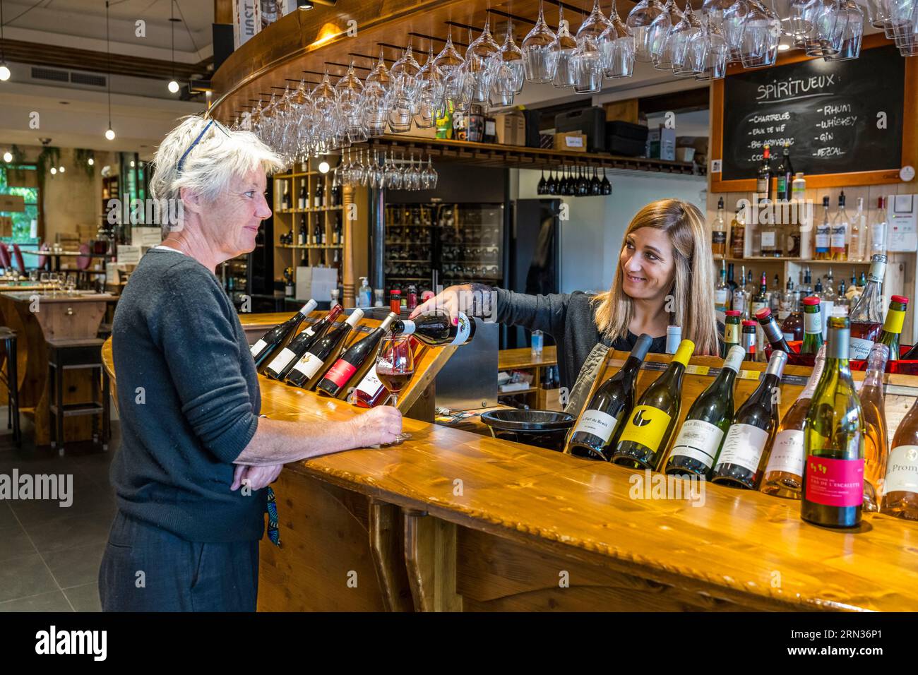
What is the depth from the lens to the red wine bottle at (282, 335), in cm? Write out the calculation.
Opposite edges: (313, 299), (253, 360)
Actual size parallel to the image plane: about 32.0 cm
Size in pixels = sqrt((313 - 253)^2 + (360 - 299)^2) = 86 px
Focal length: about 770 px
Distance = focal length * actual size / size in pixels = 770 * 32.0 / 86 = 286.5 cm
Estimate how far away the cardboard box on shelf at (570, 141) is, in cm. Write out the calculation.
Opposite edges: (553, 141), (586, 141)
Actual size parallel to the image plane: about 31.8 cm
Size in pixels = 586 - 553 = 33 px
Distance = focal length * actual size / size in pixels = 770 * 31.8 / 33 = 742.0 cm
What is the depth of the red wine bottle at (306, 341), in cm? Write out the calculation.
Opposite edges: (338, 304), (270, 378)
Actual size parallel to the image plane: about 34.8 cm
Size in pixels = sqrt((338 - 270)^2 + (378 - 304)^2) = 100 px
Distance = focal length * actual size / size in pixels = 770 * 34.8 / 100 = 268.0 cm
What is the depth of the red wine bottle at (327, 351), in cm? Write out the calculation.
Opposite edges: (356, 308), (294, 386)
Actual size parallel to the image plane: about 32.7 cm
Size in pixels = sqrt((356 - 294)^2 + (386 - 308)^2) = 100 px
Distance = focal length * actual size / size in pixels = 770 * 32.7 / 100 = 251.8 cm
